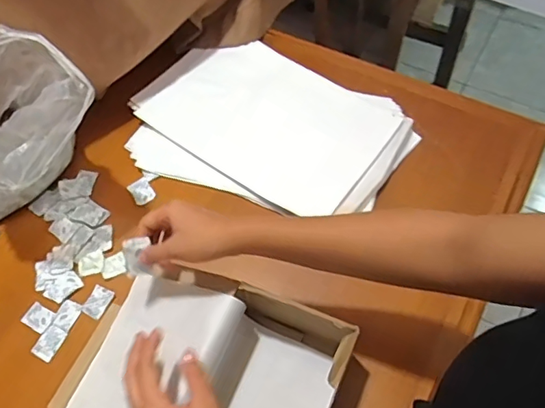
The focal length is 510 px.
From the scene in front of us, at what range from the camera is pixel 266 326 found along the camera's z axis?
24.15 inches

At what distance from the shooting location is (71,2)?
0.625 metres

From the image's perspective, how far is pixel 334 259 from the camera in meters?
0.469

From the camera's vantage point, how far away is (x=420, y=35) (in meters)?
1.726

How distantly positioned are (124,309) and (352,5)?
1443mm

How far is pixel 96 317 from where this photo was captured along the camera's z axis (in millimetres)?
636

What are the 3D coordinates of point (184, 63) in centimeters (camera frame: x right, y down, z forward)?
(-14.4, -23.0, 82.6)

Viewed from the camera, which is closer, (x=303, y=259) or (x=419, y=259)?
(x=419, y=259)

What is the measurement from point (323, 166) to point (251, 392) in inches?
12.59

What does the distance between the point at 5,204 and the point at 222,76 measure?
36.6 cm

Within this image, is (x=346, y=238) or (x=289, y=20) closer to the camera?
(x=346, y=238)

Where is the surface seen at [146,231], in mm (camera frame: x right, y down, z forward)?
(-132, 29, 534)

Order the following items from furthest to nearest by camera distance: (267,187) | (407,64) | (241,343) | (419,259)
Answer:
(407,64) > (267,187) > (241,343) > (419,259)

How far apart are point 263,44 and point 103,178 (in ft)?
1.134

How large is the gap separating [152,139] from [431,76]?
139.3cm

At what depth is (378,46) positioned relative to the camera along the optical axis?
1830 millimetres

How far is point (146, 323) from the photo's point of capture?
55.6 cm

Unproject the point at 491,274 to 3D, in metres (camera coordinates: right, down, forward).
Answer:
(0.159, 0.051, 0.367)

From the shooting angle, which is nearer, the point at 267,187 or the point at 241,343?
the point at 241,343

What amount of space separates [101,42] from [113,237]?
26.3 cm

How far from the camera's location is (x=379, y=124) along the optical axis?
0.751 m

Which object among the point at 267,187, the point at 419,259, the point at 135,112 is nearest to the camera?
the point at 419,259

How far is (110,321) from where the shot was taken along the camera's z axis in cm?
58.9
